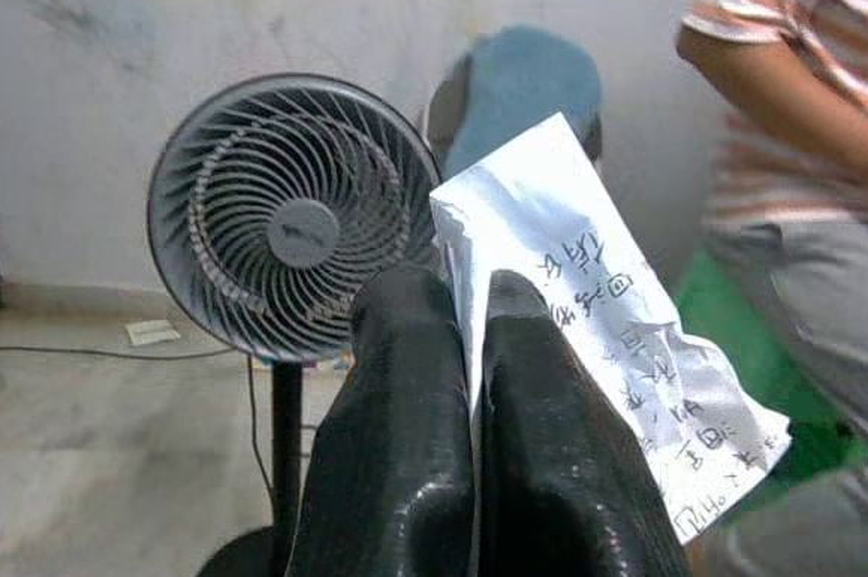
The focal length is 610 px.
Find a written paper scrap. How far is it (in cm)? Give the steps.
Location: (609, 341)
Edges: (451, 176), (709, 524)
Apparent size = √((709 − 451)² + (524 − 176)²) = 433 px
True size ≈ 7.6 cm
Depth = focal length × true size / apparent size = 610 × 7.6 / 433 = 10.7 cm
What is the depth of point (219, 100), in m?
0.486
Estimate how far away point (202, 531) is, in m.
0.972
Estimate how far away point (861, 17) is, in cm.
69.2
